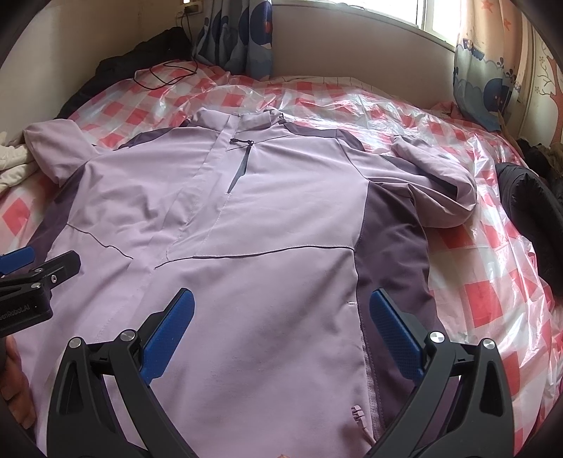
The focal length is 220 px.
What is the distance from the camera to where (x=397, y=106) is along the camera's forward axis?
0.55 metres

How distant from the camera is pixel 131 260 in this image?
18.1 cm

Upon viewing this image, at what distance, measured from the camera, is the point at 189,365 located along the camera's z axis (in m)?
0.12

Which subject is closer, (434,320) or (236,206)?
(434,320)

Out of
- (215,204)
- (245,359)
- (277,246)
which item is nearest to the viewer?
(245,359)

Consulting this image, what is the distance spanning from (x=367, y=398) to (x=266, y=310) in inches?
4.07

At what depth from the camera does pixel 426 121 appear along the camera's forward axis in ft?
1.71

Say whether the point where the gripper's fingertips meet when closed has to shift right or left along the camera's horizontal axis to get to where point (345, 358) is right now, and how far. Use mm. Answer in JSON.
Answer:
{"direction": "right", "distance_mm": 47}

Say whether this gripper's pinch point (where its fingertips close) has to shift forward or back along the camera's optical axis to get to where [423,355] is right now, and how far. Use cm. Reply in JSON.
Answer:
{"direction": "back", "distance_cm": 7.2}

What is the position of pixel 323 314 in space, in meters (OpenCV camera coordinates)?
(0.033, 0.064, 0.155)

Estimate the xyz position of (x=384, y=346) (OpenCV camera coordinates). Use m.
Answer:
(0.081, 0.090, 0.137)

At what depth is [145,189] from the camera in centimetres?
26.5

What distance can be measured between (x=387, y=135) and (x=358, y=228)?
0.44m

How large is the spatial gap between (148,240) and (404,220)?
0.29 m

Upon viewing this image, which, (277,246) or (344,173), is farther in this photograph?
(344,173)

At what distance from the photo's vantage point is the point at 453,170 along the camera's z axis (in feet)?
0.80

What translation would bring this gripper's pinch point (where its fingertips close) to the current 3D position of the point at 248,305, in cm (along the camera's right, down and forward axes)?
(-2.4, 1.7, 1.9)

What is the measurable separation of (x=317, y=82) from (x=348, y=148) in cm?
57.6

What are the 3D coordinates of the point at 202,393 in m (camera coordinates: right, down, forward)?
(-0.054, 0.113, 0.111)

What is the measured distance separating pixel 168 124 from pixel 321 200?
1.621 feet

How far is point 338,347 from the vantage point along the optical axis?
141mm

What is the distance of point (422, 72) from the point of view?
0.62 metres

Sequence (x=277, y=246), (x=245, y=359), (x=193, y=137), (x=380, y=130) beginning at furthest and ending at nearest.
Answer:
(x=380, y=130)
(x=193, y=137)
(x=277, y=246)
(x=245, y=359)

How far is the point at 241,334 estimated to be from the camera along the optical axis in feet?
0.44

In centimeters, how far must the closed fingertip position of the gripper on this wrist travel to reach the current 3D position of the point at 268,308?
2.8

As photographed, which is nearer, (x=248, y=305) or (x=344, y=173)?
(x=248, y=305)

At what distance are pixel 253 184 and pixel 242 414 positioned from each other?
251 millimetres
